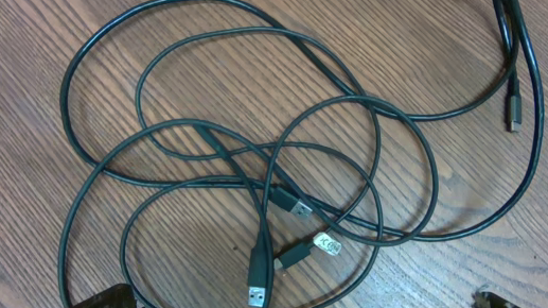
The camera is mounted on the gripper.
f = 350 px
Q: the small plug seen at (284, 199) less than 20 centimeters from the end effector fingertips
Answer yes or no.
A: yes
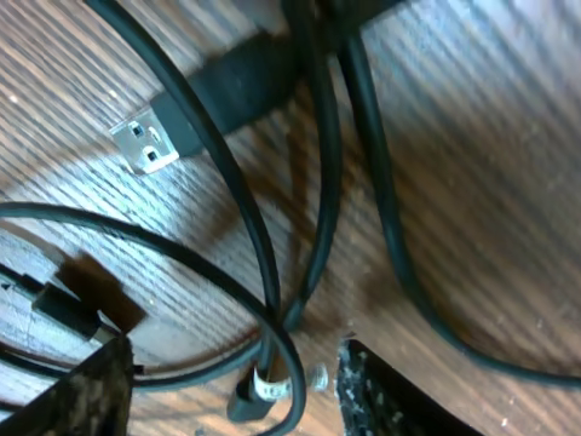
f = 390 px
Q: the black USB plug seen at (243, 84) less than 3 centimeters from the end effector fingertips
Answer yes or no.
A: no
